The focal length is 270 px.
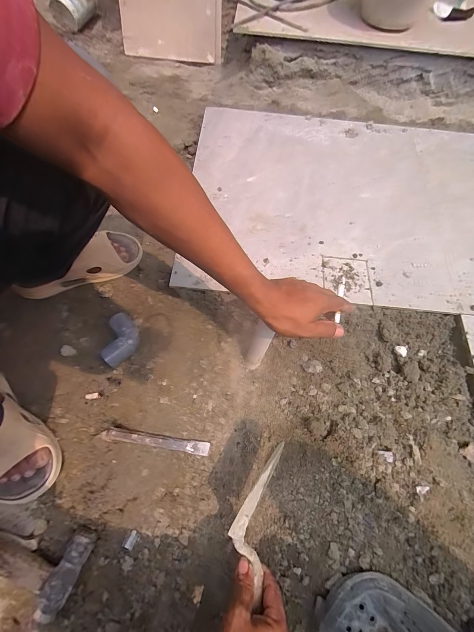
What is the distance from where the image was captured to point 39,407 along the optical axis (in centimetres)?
48.9

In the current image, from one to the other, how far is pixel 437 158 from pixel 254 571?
39.52 inches

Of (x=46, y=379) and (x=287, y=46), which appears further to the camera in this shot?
(x=287, y=46)

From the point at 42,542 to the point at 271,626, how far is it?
0.357 meters

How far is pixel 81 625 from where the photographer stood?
1.270ft

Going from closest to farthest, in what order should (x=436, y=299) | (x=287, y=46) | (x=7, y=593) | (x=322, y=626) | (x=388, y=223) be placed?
(x=322, y=626) < (x=7, y=593) < (x=436, y=299) < (x=388, y=223) < (x=287, y=46)

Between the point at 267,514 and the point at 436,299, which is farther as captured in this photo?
the point at 436,299

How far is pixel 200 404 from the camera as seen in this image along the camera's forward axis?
1.662 ft

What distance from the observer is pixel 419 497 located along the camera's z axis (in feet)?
1.362

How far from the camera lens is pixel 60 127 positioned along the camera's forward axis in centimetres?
21.1

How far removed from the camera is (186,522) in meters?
0.439

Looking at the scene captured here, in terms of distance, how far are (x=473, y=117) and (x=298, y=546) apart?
1343mm

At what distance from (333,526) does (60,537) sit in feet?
1.371

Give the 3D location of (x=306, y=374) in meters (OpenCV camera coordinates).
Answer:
(0.134, 0.113, 0.525)

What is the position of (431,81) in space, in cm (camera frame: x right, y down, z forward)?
(61.9, -74.6, 86.4)

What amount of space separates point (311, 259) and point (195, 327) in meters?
0.289

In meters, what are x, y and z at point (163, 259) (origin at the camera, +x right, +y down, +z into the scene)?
(-0.174, -0.135, 0.646)

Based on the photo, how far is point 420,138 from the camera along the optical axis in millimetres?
765

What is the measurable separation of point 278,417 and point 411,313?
1.133 feet

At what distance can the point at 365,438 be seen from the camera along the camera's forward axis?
1.430ft

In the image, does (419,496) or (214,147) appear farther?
(214,147)

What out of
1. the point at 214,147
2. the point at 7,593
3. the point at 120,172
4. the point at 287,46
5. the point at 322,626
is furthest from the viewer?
the point at 287,46

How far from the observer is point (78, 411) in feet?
1.600
